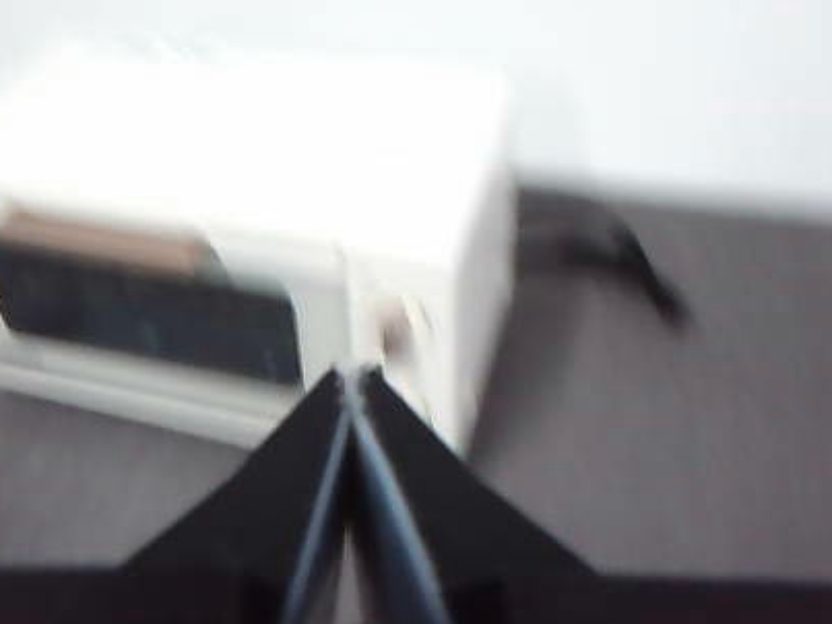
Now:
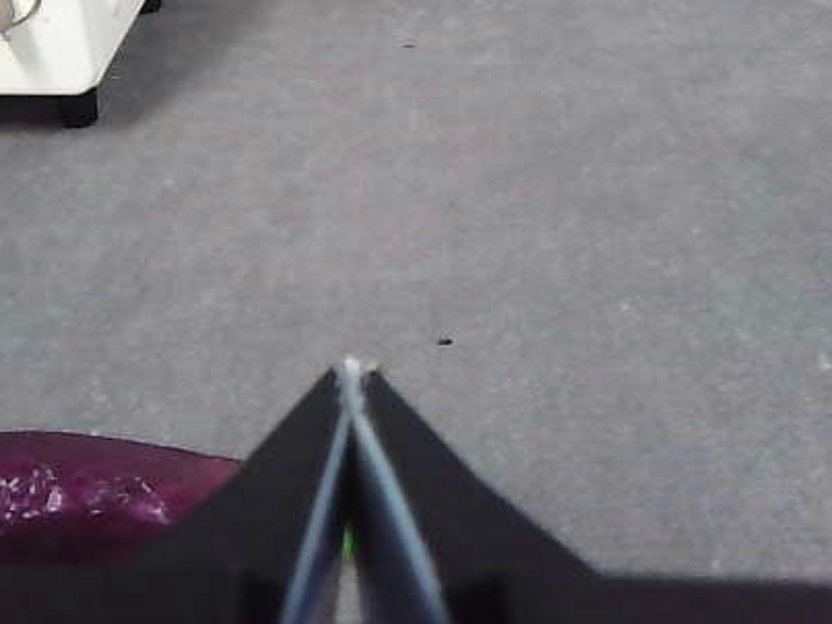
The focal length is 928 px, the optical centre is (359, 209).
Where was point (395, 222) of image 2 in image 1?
out of view
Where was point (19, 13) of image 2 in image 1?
hidden
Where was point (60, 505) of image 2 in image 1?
out of view
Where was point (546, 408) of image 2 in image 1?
out of view
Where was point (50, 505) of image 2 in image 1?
out of view
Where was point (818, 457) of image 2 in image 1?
out of view
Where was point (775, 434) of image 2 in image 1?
out of view
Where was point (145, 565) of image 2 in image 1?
on the gripper
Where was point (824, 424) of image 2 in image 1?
out of view
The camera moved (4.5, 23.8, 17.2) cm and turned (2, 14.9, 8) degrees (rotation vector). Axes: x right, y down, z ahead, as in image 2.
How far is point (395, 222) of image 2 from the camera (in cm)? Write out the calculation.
Same point in image 1: out of view, so can't triangulate
Depth by eye ≈ 37.6 cm
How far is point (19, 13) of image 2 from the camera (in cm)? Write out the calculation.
Same point in image 1: hidden, so can't triangulate
Depth by eye ≈ 38.4 cm
